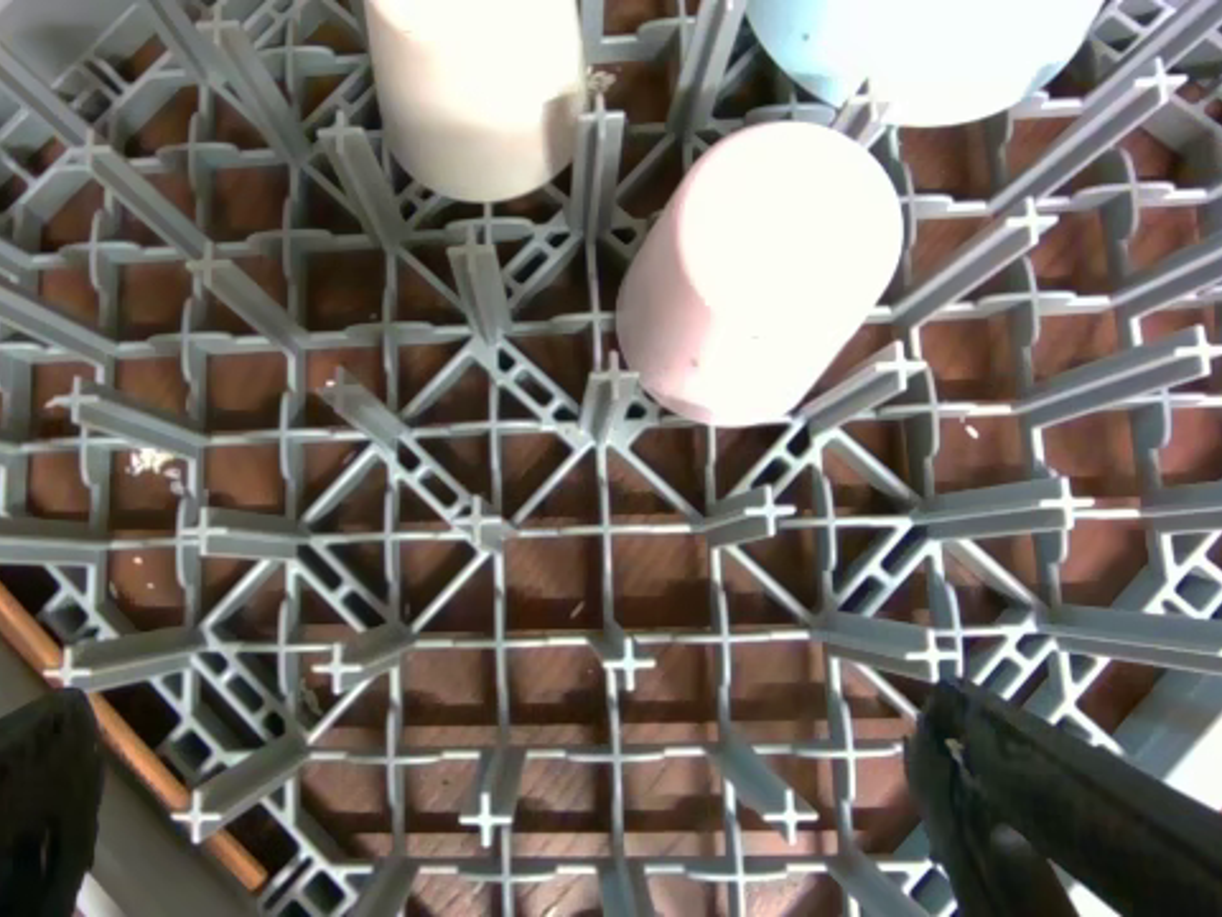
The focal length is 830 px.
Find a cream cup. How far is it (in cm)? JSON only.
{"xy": [479, 92], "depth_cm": 24.4}
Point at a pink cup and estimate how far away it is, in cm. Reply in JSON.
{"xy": [757, 268], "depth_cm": 20.3}
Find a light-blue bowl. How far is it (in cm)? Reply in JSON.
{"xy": [920, 52], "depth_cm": 24.5}
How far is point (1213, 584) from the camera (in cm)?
27.5
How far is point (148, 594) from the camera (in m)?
0.31
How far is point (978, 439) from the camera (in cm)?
29.1
